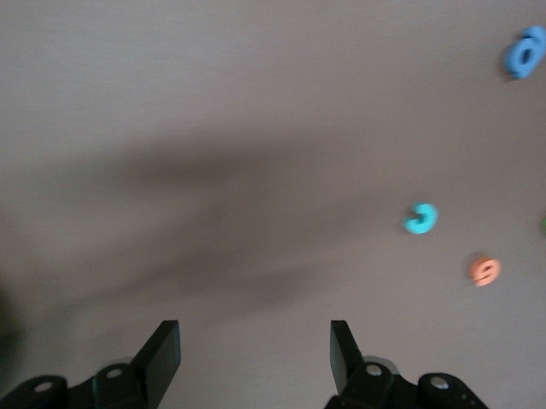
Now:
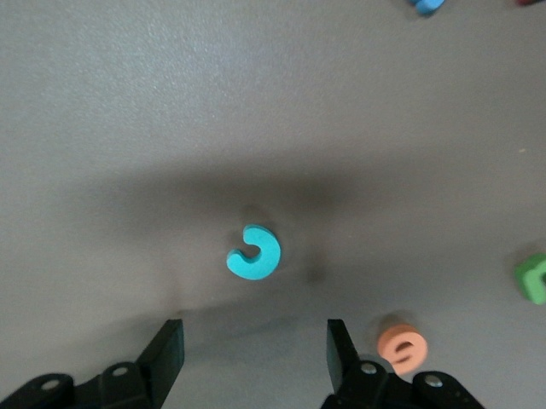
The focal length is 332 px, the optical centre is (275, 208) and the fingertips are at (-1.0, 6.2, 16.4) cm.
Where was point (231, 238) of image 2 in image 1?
[408, 210]
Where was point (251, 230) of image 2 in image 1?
[422, 205]
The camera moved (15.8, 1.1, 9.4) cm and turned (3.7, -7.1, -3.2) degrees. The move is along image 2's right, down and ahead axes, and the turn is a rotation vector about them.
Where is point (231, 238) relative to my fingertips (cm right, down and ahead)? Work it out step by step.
In image 1: (408, 210)
Lens distortion: small
Corrected for the turn = (408, 210) rotated by (-3.7, 7.1, 3.2) degrees = (458, 241)
Disparity in x = 458 − 231 = 227 px
Pixels from centre = 458 − 275 = 183 px
Depth = (focal length × move right − pixels from centre × move ahead) ÷ disparity = (332 × 15.8 − 183 × 9.4) ÷ 227 = (5245.6 − 1720.2) ÷ 227 = 3525.4 ÷ 227 = 15.5 cm
Right of the camera = (x − centre x) × depth ÷ focal length = (231 − 275) × 15.5 ÷ 332 = -2.1 cm
Down from the camera = (y − centre y) × depth ÷ focal length = (238 − 208) × 15.5 ÷ 332 = 1.4 cm
From the fingertips = (right, down, depth) − fingertips = (-2.1, 1.4, 15.5) − (-1.0, 6.2, 16.4) = (-1.1, -4.8, -0.9) cm
Would closing now pinch that exact spot? no
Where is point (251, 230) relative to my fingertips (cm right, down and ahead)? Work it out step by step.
In image 1: (422, 205)
Lens distortion: small
Corrected for the turn = (422, 205) rotated by (-3.7, 7.1, 3.2) degrees = (474, 237)
Disparity in x = 474 − 251 = 223 px
Pixels from centre = 474 − 275 = 199 px
Depth = (focal length × move right − pixels from centre × move ahead) ÷ disparity = (332 × 15.8 − 199 × 9.4) ÷ 223 = (5245.6 − 1870.6) ÷ 223 = 3375 ÷ 223 = 15.1 cm
Right of the camera = (x − centre x) × depth ÷ focal length = (251 − 275) × 15.1 ÷ 332 = -1.1 cm
Down from the camera = (y − centre y) × depth ÷ focal length = (230 − 208) × 15.1 ÷ 332 = 1.0 cm
From the fingertips = (right, down, depth) − fingertips = (-1.1, 1.0, 15.1) − (-1.0, 6.2, 16.4) = (-0.1, -5.2, -1.3) cm
Would closing now pinch that exact spot? no
